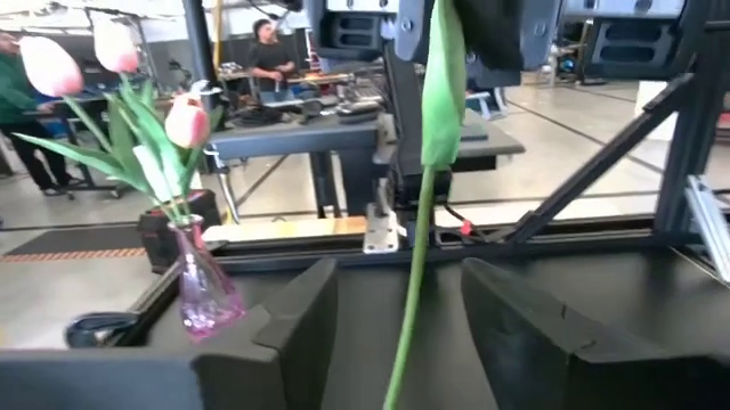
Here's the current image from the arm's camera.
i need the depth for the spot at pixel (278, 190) approximately 3236mm
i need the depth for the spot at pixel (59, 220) approximately 3084mm
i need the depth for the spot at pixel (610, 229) approximately 547mm
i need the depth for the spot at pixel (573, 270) approximately 483mm
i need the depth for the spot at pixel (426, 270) approximately 515mm
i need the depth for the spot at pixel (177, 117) approximately 295mm
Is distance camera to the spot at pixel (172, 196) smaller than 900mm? yes
